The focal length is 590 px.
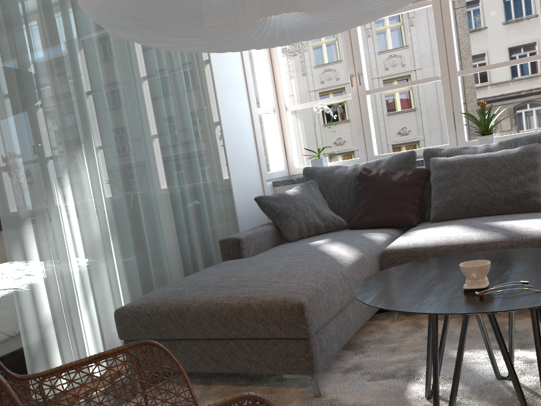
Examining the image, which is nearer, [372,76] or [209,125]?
[209,125]

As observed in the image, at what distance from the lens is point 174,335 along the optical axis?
2523mm

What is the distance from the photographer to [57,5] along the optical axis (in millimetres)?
2877

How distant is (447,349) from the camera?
255 cm

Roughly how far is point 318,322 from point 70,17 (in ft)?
6.26

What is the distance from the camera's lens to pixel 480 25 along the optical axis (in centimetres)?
5606

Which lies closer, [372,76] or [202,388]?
[202,388]

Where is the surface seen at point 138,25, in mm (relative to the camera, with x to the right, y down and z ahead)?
(-463, -622, 2123)

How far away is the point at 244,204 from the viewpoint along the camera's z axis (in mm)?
4234

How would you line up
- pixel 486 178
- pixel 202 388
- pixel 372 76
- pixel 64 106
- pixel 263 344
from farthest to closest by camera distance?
1. pixel 372 76
2. pixel 486 178
3. pixel 64 106
4. pixel 202 388
5. pixel 263 344

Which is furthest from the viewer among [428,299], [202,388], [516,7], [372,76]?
[372,76]

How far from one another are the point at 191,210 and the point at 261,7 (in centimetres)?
184

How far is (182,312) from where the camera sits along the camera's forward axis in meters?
2.49

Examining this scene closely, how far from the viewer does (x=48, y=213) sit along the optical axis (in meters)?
2.66

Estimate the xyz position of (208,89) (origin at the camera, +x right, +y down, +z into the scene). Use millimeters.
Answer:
(-413, -754, 3990)

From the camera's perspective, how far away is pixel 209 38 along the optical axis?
7.57 feet

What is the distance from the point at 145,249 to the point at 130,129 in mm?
654

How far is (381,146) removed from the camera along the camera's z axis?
61827mm

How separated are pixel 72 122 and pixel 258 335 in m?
1.39

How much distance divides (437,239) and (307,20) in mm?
1337

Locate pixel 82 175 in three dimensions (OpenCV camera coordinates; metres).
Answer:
(-0.91, -0.13, 2.87)

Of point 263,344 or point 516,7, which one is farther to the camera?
point 516,7

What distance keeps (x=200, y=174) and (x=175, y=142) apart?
0.30 m
